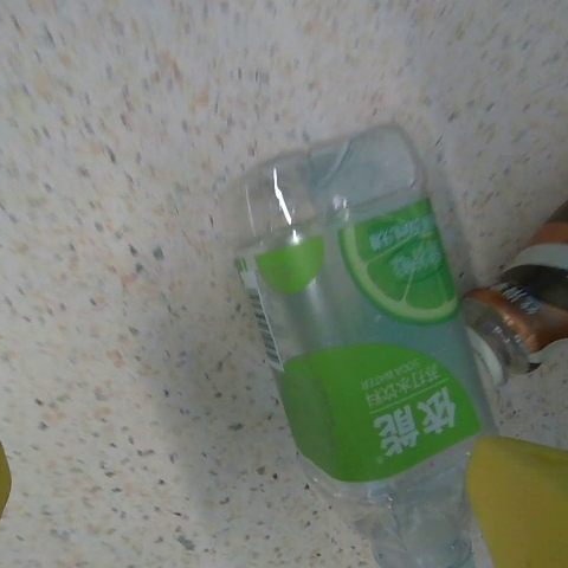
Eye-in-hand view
Input: If a caption for this image read 'the green label at (x=368, y=367) is on the right, the brown-labelled bottle at (x=547, y=289) is on the left', would the caption contain an error?
Output: yes
Input: Which side, right or left, should the arm veer to avoid clipping the brown-labelled bottle at (x=547, y=289)?
Output: left
